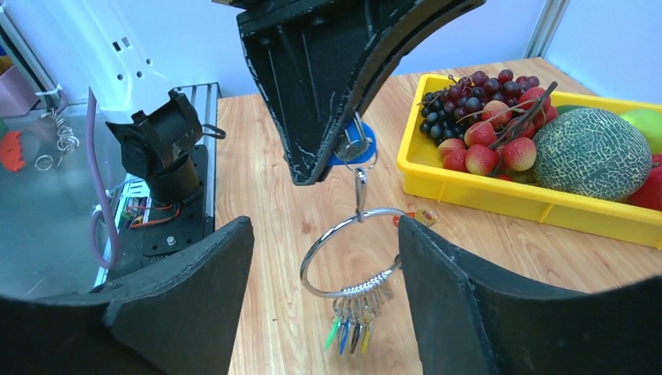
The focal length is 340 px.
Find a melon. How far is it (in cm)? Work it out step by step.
Position in the image: (594, 158)
Edge pixels: (584, 195), (600, 109)
Size in pixels = sqrt((600 - 584)^2 + (195 - 109)^2) = 87 px
True size ≈ 10.0 cm
Depth = focal length * true size / size in pixels = 340 * 10.0 / 87 = 39.1 cm
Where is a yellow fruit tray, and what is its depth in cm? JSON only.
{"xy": [628, 223], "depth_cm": 37.3}
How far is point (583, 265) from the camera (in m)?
0.382
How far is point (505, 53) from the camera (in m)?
0.771
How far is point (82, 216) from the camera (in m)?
0.444
